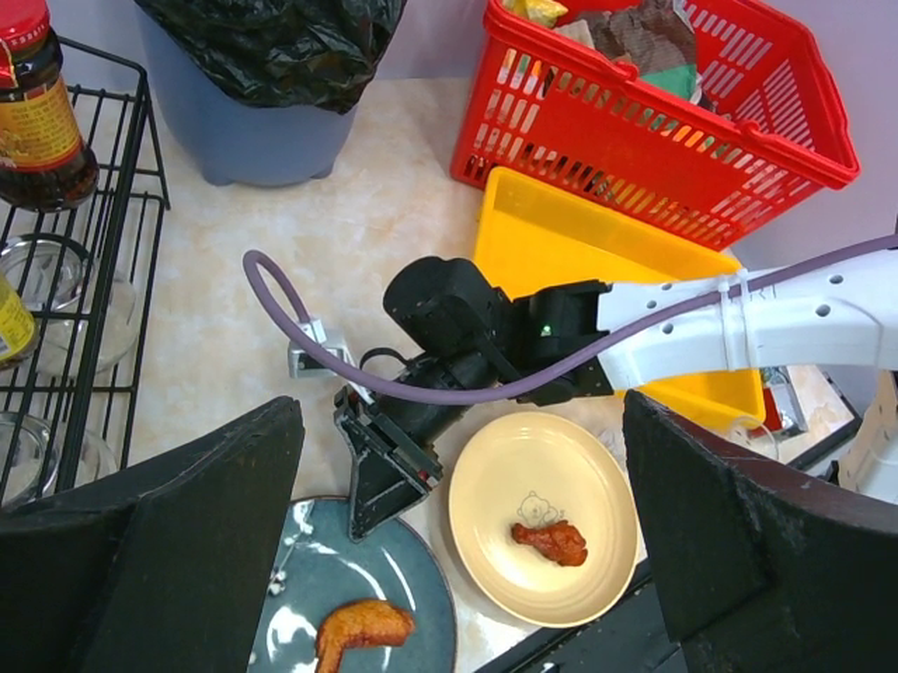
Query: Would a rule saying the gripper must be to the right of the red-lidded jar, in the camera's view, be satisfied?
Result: Yes.
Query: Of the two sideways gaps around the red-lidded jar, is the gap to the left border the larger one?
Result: No.
